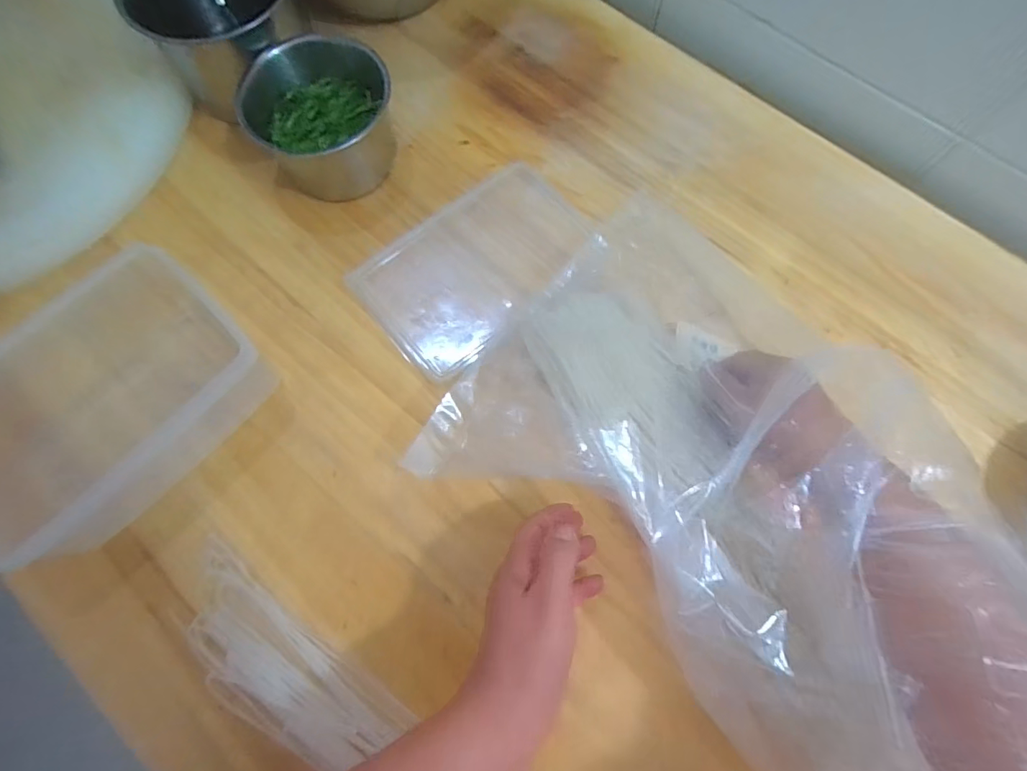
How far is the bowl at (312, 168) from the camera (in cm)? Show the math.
Edges: (318, 34), (318, 199)
Physical span ~ 15.6 cm
Apparent span = 199 - 34 = 165 px
Focal length ~ 490 px
Depth = focal length * physical span / apparent span = 490 * 15.6 / 165 = 46.3 cm
